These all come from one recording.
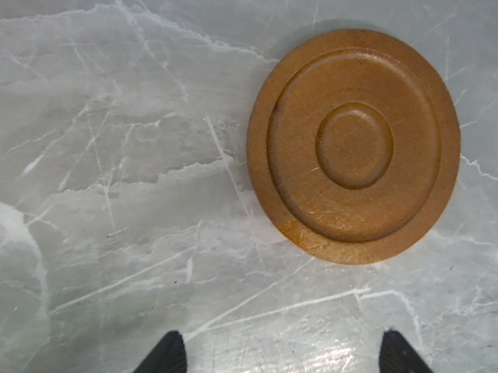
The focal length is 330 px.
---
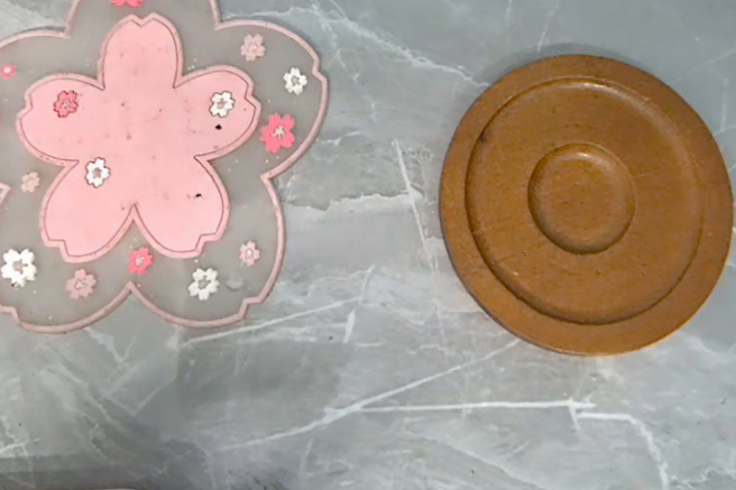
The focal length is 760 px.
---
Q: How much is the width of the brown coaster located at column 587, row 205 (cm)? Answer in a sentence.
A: A grasp on the brown coaster located at column 587, row 205 requires a jaw opening of about 11.0 centimetres.
